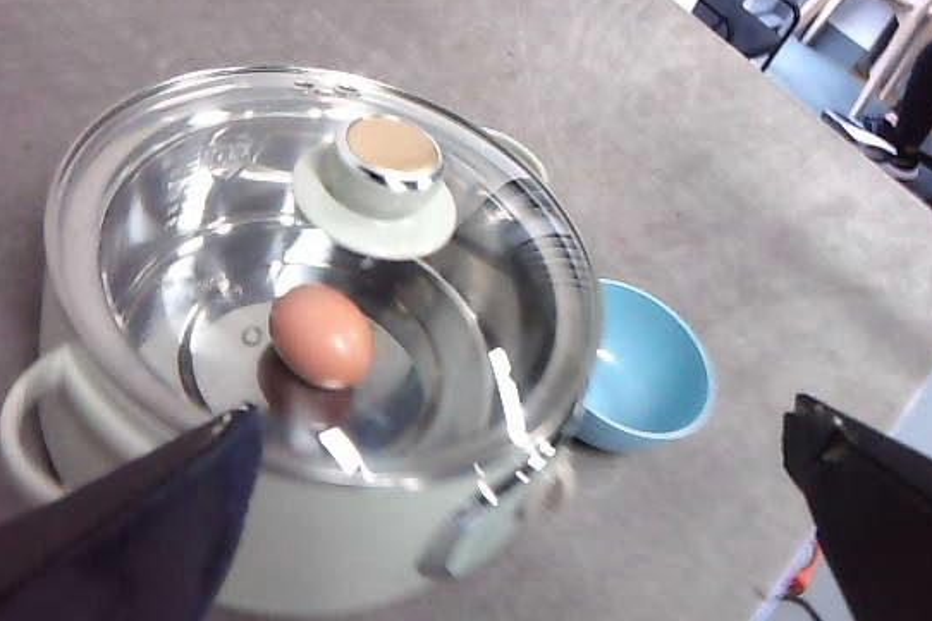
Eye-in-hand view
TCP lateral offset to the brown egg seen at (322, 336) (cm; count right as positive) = -9.8
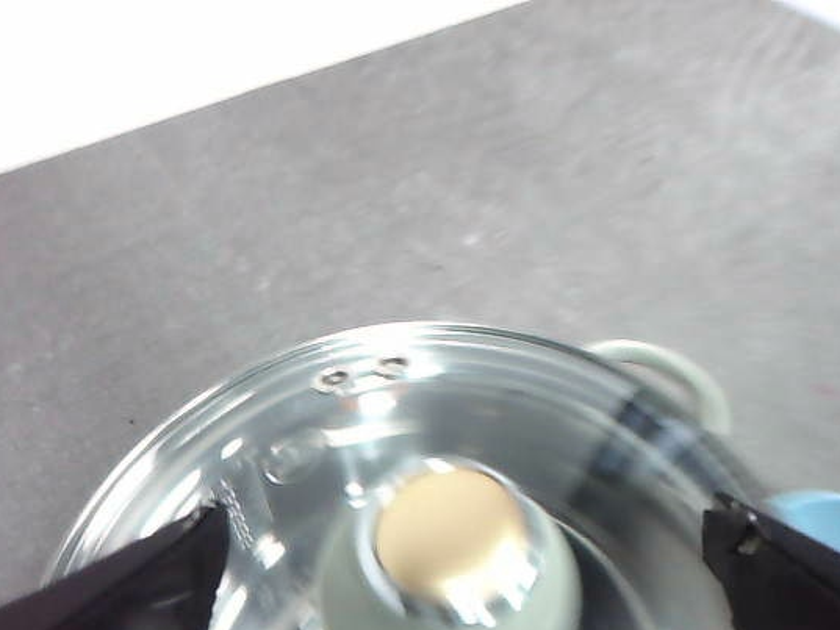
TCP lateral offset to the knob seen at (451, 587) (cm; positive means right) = -0.4
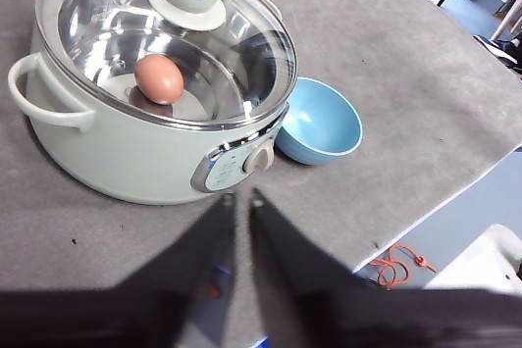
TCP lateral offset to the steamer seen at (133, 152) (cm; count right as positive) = -8.4
